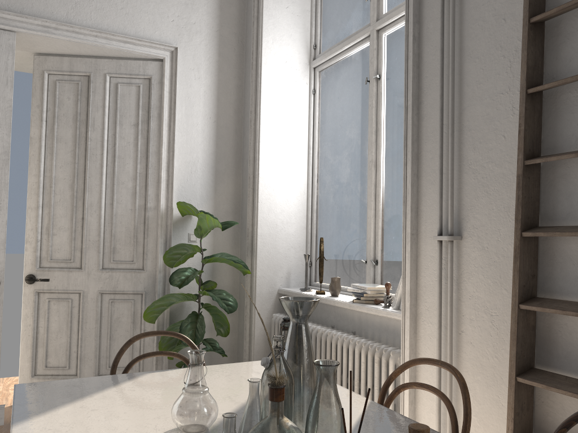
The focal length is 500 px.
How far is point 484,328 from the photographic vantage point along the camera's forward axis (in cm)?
204

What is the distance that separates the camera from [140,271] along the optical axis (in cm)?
405

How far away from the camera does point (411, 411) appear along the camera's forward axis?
2356 mm

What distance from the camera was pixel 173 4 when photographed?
418cm

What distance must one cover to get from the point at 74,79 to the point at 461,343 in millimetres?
3592

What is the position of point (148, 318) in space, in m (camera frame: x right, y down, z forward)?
(-1.07, 0.75, 3.82)

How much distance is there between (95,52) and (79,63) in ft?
0.58

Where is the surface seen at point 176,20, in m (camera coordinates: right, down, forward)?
(-0.94, -1.68, 4.20)

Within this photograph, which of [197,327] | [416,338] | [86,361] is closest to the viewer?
[416,338]

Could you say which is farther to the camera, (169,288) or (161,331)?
(169,288)

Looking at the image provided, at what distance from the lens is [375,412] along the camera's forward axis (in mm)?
1609

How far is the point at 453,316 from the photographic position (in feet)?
7.17

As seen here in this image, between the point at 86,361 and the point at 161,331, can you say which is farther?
the point at 86,361

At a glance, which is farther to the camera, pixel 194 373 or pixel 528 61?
pixel 528 61

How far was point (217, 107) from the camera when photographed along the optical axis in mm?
4343

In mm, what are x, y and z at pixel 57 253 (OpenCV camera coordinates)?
(-1866, 263, 4030)

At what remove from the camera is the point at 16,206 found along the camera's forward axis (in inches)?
1575

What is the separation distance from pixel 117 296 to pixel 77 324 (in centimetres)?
38

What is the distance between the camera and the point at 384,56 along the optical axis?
3.52 m

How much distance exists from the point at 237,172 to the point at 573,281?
3113 mm

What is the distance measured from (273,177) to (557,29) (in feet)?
8.61

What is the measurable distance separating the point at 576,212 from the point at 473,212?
45 centimetres

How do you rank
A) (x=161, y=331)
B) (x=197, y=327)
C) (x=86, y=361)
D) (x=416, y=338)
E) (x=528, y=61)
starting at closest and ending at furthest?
(x=528, y=61) < (x=161, y=331) < (x=416, y=338) < (x=197, y=327) < (x=86, y=361)
